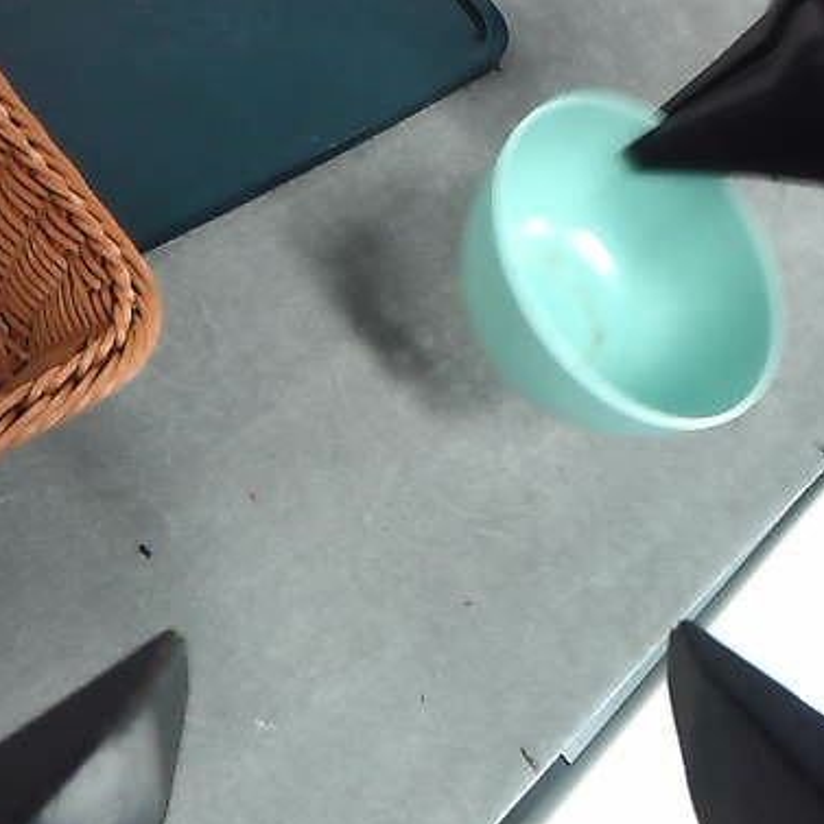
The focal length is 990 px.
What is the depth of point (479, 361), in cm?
42.7
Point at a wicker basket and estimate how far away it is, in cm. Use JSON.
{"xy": [1, 293], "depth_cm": 34.4}
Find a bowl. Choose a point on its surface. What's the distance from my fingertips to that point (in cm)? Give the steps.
Where the fingertips would meet: at (439, 655), depth ≈ 12.3 cm
Bowl: at (621, 293), depth ≈ 40.8 cm
Ahead = object depth - fingertip depth = 40.8 - 12.3 = 28.5 cm
Right of the fingertips ≈ 7.7 cm
Down from the fingertips ≈ -8.0 cm
Total distance = √(ahead² + right² + down²) = √(28.5² + 7.7² + (-8.0)²) = 30.6 cm
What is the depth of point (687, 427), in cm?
32.5
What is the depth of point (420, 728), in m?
0.358
